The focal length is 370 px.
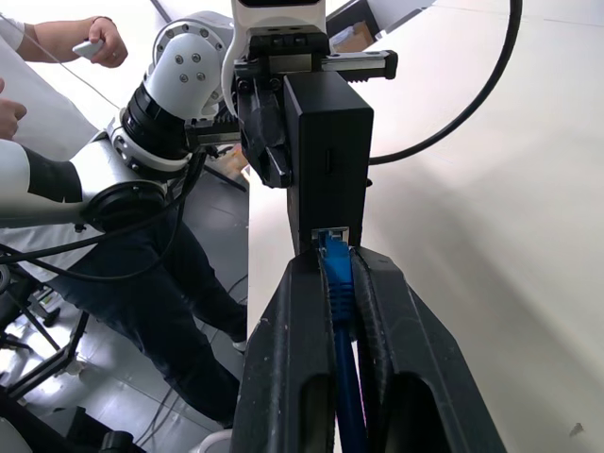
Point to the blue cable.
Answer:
[340,311]

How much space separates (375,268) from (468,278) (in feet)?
0.538

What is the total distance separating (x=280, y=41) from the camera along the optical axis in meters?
0.142

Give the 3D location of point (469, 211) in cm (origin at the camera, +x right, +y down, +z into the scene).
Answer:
(11.8, -1.0, 25.4)

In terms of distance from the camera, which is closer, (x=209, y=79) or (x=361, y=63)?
(x=361, y=63)

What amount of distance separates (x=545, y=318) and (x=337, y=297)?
15.2 cm

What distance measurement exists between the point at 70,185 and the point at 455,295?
274 millimetres

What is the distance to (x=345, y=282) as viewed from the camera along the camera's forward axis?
8.4 cm

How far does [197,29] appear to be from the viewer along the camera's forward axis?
21.9 centimetres

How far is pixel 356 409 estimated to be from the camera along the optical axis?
0.069 meters

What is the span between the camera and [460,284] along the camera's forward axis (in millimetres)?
218

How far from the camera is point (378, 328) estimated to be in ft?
0.212

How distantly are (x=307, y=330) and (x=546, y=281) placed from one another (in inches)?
7.20

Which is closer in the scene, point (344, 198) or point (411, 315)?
point (411, 315)

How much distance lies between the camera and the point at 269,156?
0.353 ft

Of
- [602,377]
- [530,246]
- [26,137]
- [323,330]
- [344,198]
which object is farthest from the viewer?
[26,137]

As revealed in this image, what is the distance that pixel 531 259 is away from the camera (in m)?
0.205

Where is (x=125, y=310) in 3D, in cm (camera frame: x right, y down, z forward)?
(-34.0, 16.9, 73.5)
